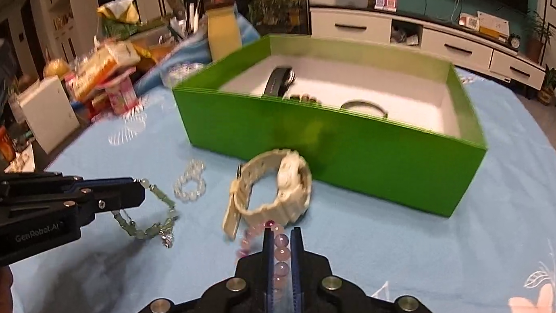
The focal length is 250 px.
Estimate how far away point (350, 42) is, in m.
0.300
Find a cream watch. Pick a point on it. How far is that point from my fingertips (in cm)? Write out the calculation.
Where the fingertips would meet: at (285, 240), depth ≈ 12.9 cm
Cream watch: at (290, 203), depth ≈ 16.8 cm
Ahead = object depth − fingertip depth = 16.8 − 12.9 = 3.9 cm
Right of the fingertips ≈ 0.4 cm
Down from the fingertips ≈ -1.5 cm
Distance = √(ahead² + right² + down²) = √(3.9² + 0.4² + (-1.5)²) = 4.2 cm
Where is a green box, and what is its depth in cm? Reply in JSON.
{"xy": [389, 159], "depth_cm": 16.6}
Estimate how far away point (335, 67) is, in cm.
33.6
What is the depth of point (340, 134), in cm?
17.1
